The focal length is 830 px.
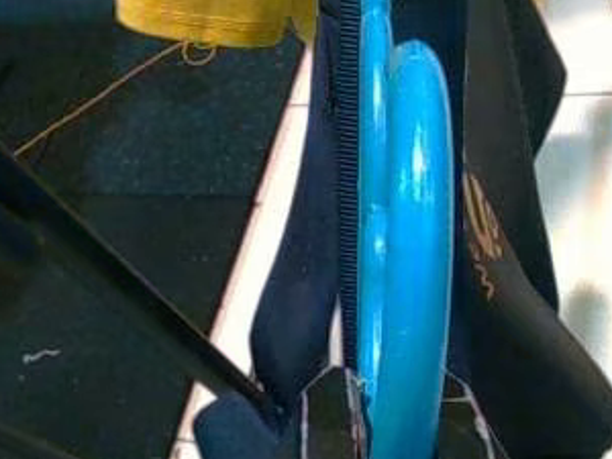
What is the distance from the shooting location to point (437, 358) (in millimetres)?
80

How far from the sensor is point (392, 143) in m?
0.091

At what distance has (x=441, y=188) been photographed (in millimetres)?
90

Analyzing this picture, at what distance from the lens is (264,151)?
1292 millimetres

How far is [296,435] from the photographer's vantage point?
0.275ft

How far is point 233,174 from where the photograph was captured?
4.223ft

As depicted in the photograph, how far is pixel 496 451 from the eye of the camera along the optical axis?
8.4cm
